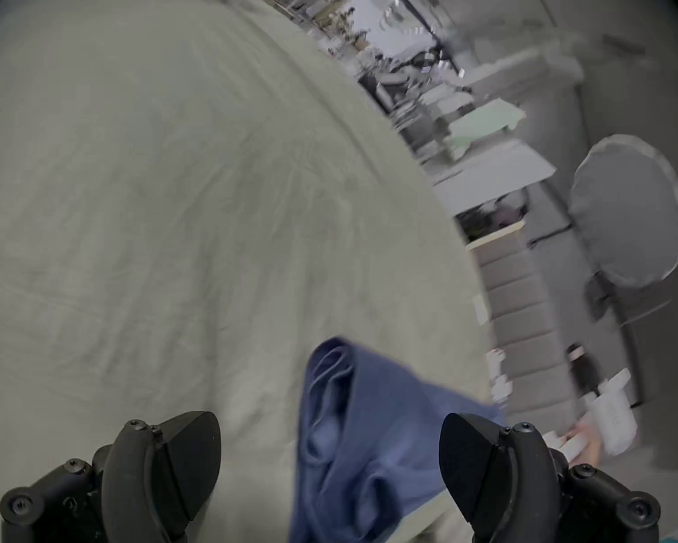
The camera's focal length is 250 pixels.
[INFO] pixel (245, 268) z distance from camera: 13.9 centimetres
[INFO] depth reading for pixel (379, 78): 311.1 centimetres
[INFO] range to pixel (458, 256): 85.5 centimetres
[INFO] more remote of pixel (411, 135) and pixel (374, 135): pixel (411, 135)
[INFO] depth reading for pixel (499, 308): 112.1 centimetres
